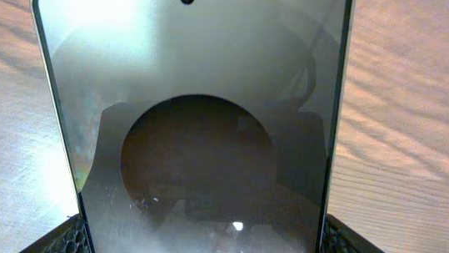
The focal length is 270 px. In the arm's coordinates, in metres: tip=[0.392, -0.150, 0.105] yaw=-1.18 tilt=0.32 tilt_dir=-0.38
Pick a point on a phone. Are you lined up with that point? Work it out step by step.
Phone: at (195, 70)
Where the gripper would land: (195, 232)
Offset right in the image ≈ -0.003 m
Offset up in the image ≈ 0.055 m
Image right, in the arm's axes = (cos(yaw), sin(yaw)) = (cos(-1.18), sin(-1.18)) = (0.381, -0.925)
Image up, in the arm's axes = (-sin(yaw), cos(yaw)) = (0.925, 0.381)
Move = offset right × image right + offset up × image up = -0.003 × (0.381, -0.925) + 0.055 × (0.925, 0.381) = (0.050, 0.024) m
Goal = tip + move = (0.392, -0.150) + (0.050, 0.024) = (0.442, -0.126) m
Distance to move = √(0.050² + 0.024²) = 0.055 m
Lined up (within 0.02 m)? 0.055 ≥ 0.02, so no
